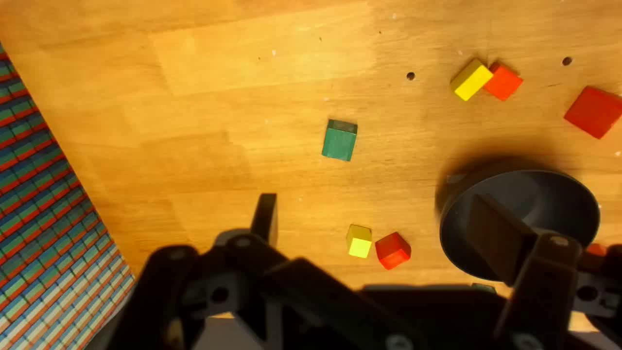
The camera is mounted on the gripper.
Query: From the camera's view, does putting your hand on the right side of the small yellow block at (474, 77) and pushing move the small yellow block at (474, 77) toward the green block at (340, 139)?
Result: yes
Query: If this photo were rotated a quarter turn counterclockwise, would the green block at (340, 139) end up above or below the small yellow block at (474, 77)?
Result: below
